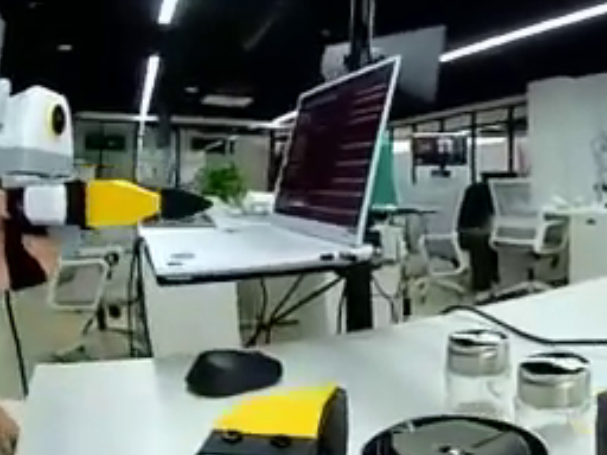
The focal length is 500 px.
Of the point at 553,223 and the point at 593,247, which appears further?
the point at 553,223

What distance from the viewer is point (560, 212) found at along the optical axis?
3296mm

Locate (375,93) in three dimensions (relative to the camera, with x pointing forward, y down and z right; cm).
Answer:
(63.3, -17.4, 9.1)

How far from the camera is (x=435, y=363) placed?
52.9cm

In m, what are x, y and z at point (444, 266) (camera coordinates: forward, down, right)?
(2.895, 0.239, 0.830)

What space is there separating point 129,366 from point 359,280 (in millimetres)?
403

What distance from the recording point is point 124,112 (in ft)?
18.425

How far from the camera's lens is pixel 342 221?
0.644 m

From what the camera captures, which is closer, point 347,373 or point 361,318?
point 347,373

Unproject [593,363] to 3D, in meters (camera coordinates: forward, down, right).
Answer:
(0.460, 0.158, 0.299)

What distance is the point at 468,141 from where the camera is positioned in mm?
5097

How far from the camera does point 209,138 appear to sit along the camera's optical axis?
213.66 inches

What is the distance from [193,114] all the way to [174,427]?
555.7 centimetres

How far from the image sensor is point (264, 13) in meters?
0.825

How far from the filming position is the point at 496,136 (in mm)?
4981

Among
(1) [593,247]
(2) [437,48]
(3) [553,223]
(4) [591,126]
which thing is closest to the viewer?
(2) [437,48]

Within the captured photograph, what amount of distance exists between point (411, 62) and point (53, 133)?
69.58 inches

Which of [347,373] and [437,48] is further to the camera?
[437,48]

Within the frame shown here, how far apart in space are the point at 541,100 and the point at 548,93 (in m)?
0.111

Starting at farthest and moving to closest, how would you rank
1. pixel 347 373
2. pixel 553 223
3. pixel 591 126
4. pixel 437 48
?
pixel 591 126 > pixel 553 223 > pixel 437 48 > pixel 347 373

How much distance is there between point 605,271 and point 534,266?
68.7 centimetres

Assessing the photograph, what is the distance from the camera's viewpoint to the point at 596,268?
9.882ft

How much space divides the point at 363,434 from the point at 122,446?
0.638 ft
